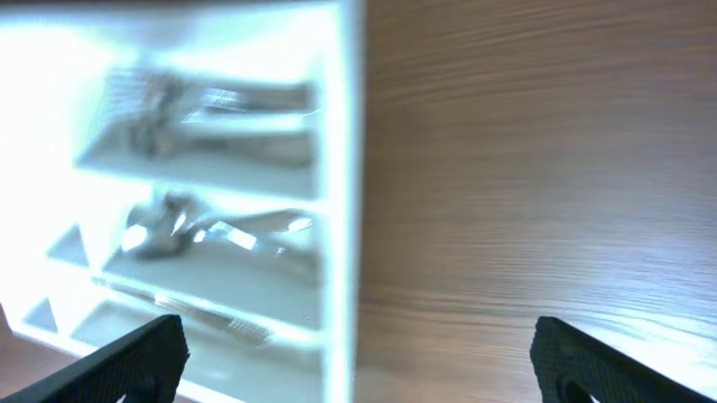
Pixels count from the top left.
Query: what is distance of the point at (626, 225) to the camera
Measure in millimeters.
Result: 223 mm.
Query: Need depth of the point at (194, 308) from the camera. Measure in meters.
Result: 0.381 m.
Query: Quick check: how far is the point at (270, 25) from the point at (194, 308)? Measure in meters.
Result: 0.290 m.
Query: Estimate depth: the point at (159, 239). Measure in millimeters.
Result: 353 mm.
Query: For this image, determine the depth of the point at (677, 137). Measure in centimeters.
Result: 20.0 cm.
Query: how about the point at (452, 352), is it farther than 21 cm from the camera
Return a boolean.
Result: True
